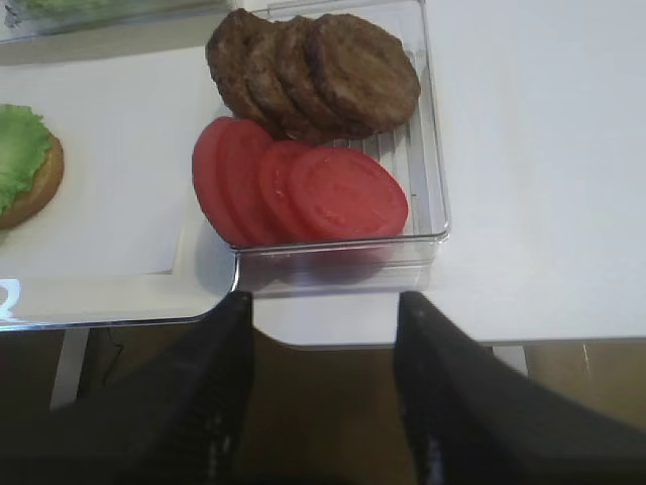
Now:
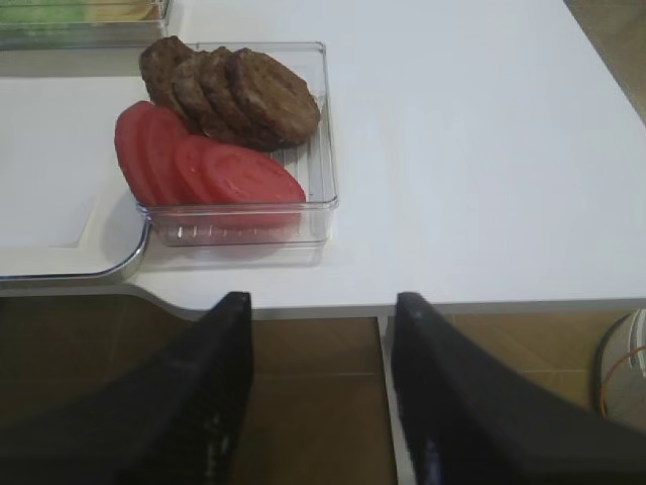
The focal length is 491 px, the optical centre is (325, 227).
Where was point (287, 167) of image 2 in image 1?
[383, 160]
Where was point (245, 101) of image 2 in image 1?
[332, 95]
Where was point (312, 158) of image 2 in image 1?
[412, 144]
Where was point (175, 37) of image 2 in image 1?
[241, 11]
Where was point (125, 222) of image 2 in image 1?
[215, 241]
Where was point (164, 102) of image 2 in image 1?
[239, 107]
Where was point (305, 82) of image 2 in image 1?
[399, 41]
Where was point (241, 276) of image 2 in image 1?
[341, 303]
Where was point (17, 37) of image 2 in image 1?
[75, 17]
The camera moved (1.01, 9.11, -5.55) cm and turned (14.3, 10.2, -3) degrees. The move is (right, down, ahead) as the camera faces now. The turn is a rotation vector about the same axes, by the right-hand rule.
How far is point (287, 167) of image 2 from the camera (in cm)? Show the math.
Same point in image 1: (383, 160)
Lens distortion: small
Corrected for the turn = (383, 160) rotated by (-14.3, -10.2, 3) degrees = (295, 284)
Parallax in y = 284 - 167 = 117 px
Pixels from centre = 284 - 227 = 57 px
Depth = (focal length * move down - pixels from centre * move ahead) / parallax = (491 * 9.11 - 57 * (-5.55)) / 117 = (4473.01 - (-316.35)) / 117 = 4789.36 / 117 = 40.9 cm
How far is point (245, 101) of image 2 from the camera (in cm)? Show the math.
Same point in image 1: (332, 95)
Lens distortion: small
Corrected for the turn = (332, 95) rotated by (-14.3, -10.2, 3) degrees = (248, 218)
Parallax in y = 218 - 101 = 117 px
Pixels from centre = 218 - 227 = -9 px
Depth = (focal length * move down - pixels from centre * move ahead) / parallax = (491 * 9.11 - (-9) * (-5.55)) / 117 = (4473.01 - 49.95) / 117 = 4423.06 / 117 = 37.8 cm
